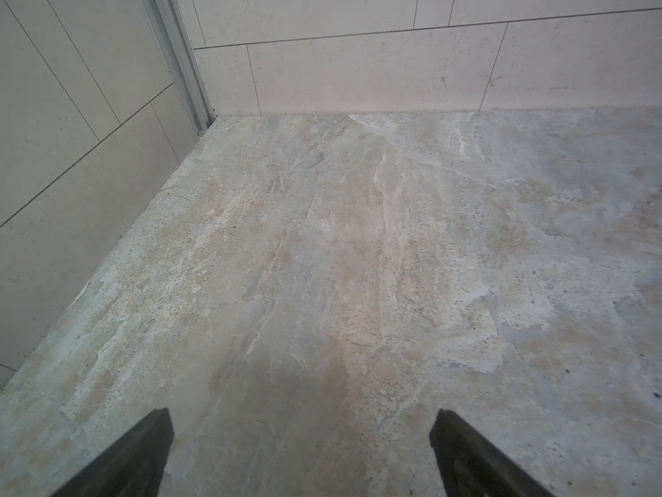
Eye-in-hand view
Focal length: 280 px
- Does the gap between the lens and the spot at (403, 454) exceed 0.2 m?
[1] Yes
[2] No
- 2
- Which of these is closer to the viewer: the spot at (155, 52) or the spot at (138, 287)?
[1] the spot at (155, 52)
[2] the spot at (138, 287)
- 2
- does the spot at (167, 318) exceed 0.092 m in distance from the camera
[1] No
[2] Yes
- 2
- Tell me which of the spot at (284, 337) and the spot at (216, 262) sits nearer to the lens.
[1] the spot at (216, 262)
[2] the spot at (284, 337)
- 2
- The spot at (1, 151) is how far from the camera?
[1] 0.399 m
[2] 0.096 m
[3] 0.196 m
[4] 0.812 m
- 3
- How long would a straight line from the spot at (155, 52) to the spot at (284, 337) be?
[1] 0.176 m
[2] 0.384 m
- 2
